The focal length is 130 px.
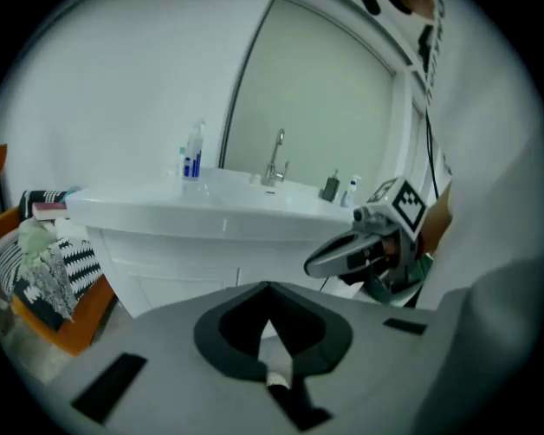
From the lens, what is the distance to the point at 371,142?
3.283ft

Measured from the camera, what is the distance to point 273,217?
204mm

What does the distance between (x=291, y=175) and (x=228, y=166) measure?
1.444 feet

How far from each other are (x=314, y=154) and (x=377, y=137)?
83.3 centimetres

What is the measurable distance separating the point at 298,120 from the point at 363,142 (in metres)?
0.70

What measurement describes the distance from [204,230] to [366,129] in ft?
4.92

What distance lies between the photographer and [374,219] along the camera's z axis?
158 millimetres

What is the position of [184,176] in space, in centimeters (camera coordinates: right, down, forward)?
(-35.1, -16.8, 45.7)

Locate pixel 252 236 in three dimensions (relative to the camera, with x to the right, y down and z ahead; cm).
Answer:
(-3.1, 3.1, 20.5)

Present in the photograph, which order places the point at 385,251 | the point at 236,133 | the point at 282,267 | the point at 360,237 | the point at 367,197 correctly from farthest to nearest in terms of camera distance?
the point at 367,197, the point at 236,133, the point at 282,267, the point at 360,237, the point at 385,251

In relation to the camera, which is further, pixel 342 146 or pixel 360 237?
pixel 342 146

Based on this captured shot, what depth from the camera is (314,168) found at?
943 mm

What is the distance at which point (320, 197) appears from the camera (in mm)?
766

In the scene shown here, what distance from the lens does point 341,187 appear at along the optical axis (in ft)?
3.60

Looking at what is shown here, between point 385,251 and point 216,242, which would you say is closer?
point 385,251

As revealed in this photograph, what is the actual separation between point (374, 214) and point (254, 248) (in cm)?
22.0

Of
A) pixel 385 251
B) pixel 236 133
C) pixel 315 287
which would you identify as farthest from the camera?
pixel 236 133

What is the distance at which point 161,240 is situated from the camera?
0.19 metres

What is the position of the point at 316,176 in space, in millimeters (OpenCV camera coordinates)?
(352, -325, 976)

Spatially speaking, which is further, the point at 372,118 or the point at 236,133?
the point at 372,118

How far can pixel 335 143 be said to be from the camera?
90.6 cm

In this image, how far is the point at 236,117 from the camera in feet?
2.16

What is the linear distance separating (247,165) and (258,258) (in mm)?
688
